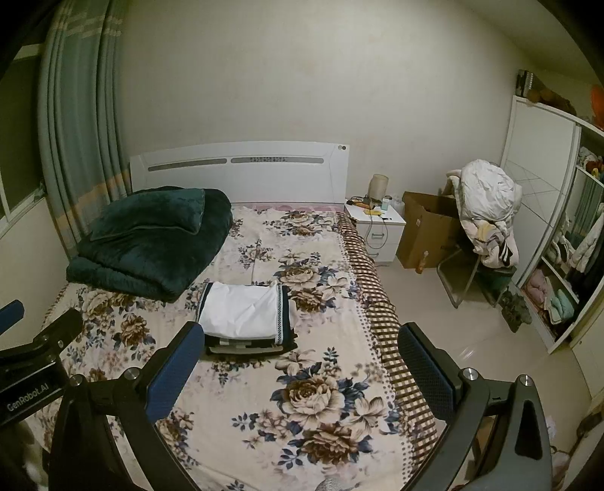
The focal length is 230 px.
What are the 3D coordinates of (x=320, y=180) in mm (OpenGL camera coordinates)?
(165, 574, -1722)

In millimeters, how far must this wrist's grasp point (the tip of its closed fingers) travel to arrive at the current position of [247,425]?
630

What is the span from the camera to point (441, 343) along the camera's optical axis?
130.5 centimetres

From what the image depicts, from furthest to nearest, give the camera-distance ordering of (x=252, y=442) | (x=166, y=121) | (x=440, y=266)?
1. (x=440, y=266)
2. (x=166, y=121)
3. (x=252, y=442)

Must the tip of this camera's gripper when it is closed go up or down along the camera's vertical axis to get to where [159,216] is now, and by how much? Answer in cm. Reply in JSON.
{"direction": "up", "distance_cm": 23.9}

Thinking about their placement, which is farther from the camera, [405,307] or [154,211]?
[405,307]

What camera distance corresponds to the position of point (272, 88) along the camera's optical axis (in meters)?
1.337

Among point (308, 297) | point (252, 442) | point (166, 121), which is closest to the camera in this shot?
point (252, 442)

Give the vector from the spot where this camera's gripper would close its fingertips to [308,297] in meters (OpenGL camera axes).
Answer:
(0.039, -0.143, -0.844)

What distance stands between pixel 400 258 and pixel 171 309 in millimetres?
1884

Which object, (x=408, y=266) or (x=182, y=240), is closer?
(x=182, y=240)

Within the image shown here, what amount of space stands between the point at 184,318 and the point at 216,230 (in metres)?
0.563

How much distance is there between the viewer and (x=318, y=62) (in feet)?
4.032

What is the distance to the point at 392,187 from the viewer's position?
1.872 meters

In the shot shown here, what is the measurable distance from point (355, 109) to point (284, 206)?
3.054 ft

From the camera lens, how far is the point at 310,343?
0.789 meters

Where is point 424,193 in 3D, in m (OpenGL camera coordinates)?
(1.192, 0.587, -1.928)

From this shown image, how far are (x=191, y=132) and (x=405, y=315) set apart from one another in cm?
210.6

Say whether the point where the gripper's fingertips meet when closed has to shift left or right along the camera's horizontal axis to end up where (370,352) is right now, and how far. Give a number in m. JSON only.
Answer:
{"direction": "right", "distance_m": 0.255}

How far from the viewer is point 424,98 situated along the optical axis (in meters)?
1.379

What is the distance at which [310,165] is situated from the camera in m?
1.655

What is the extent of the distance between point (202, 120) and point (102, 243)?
1115 millimetres

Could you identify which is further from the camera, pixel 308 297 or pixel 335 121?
pixel 335 121

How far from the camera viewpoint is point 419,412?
1.830ft

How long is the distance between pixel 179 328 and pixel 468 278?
2327 millimetres

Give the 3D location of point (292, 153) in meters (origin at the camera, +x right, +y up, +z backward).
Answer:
(-0.048, 0.756, -1.605)

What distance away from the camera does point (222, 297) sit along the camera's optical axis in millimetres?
705
